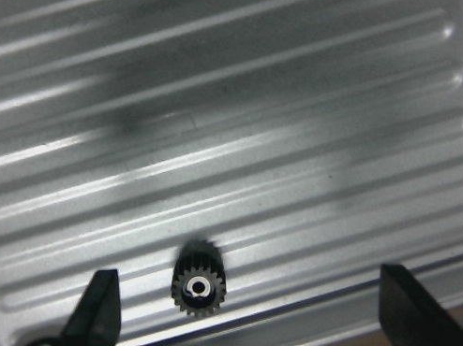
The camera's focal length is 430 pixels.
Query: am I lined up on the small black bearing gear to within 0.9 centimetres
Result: No
